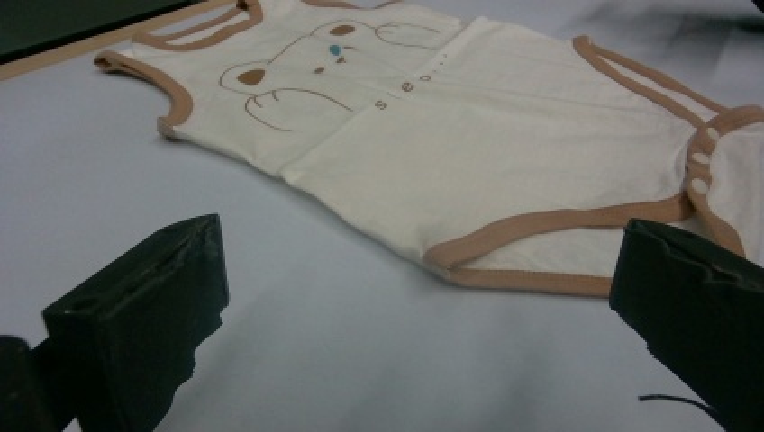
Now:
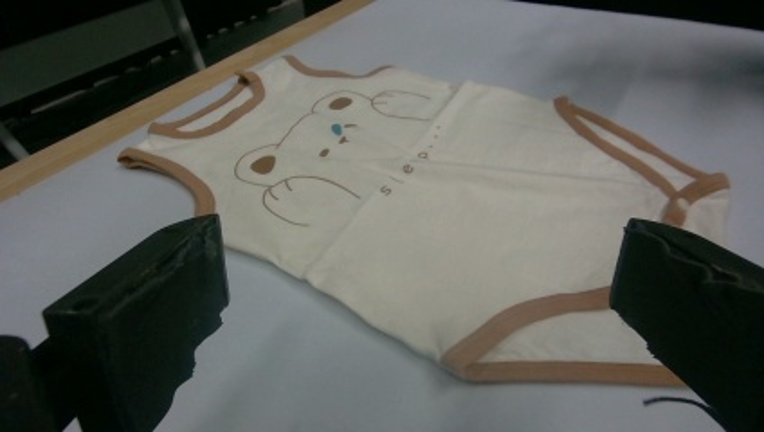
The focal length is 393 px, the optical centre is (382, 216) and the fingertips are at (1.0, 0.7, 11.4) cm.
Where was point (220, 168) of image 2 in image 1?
[204, 77]
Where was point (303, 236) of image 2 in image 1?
[284, 139]
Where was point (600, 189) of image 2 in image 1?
[620, 118]
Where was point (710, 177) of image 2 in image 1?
[743, 109]
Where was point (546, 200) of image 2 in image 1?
[559, 124]
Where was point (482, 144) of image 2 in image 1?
[491, 72]
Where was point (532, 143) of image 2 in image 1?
[546, 74]
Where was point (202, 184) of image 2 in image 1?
[182, 89]
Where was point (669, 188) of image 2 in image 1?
[696, 120]
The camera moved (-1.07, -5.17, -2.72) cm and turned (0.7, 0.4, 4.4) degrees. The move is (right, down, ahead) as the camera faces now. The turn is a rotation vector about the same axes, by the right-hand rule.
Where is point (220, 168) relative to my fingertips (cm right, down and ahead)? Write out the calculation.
Match in image 1: (204, 77)
Lens distortion: small
Corrected for the turn = (204, 77) rotated by (-0.7, -0.4, -4.4) degrees = (191, 96)
Shift in y = 96 - 168 = -72 px
Pixels from centre = 96 - 216 = -120 px
Depth = (focal length * move down - pixels from centre * move ahead) / shift = (393 * (-5.17) - (-120) * (-2.72)) / (-72) = (-2031.81 - 326.4) / (-72) = -2358.21 / (-72) = 32.8 cm
Right of the camera = (x - centre x) * depth / focal length = (220 - 382) * 32.8 / 393 = -13.5 cm
Down from the camera = (y - centre y) * depth / focal length = (168 - 216) * 32.8 / 393 = -4.0 cm
Offset = (right, down, depth) - fingertips = (-13.5, -4.0, 32.8) - (1.0, 0.7, 11.4) = (-14.5, -4.7, 21.4) cm
If I closed now, would that point be between the fingertips? no
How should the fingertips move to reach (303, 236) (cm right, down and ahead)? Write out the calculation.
Match in image 1: (284, 139)
Lens distortion: small
Corrected for the turn = (284, 139) rotated by (-0.7, -0.4, -4.4) degrees = (276, 152)
Shift in y = 152 - 236 = -84 px
Pixels from centre = 152 - 216 = -64 px
Depth = (focal length * move down - pixels from centre * move ahead) / shift = (393 * (-5.17) - (-64) * (-2.72)) / (-84) = (-2031.81 - 174.08) / (-84) = -2205.89 / (-84) = 26.3 cm
Right of the camera = (x - centre x) * depth / focal length = (303 - 382) * 26.3 / 393 = -5.3 cm
Down from the camera = (y - centre y) * depth / focal length = (236 - 216) * 26.3 / 393 = 1.3 cm
Offset = (right, down, depth) - fingertips = (-5.3, 1.3, 26.3) - (1.0, 0.7, 11.4) = (-6.3, 0.6, 14.9) cm
If I closed now, would that point be between the fingertips? no
